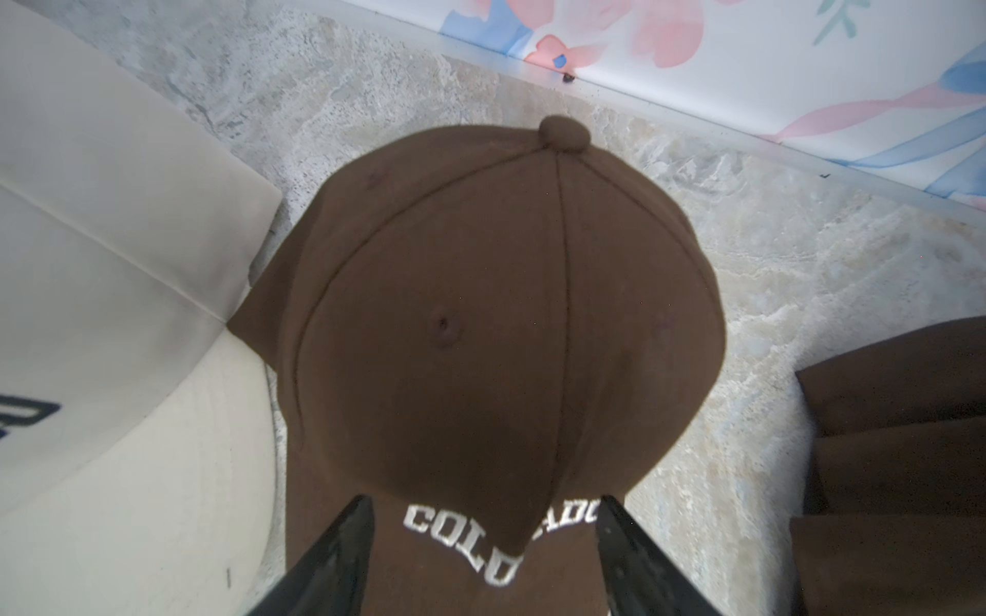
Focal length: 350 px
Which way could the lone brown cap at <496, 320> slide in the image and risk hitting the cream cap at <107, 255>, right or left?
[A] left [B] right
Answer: [A]
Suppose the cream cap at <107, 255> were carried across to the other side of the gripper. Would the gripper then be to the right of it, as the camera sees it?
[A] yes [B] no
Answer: [B]
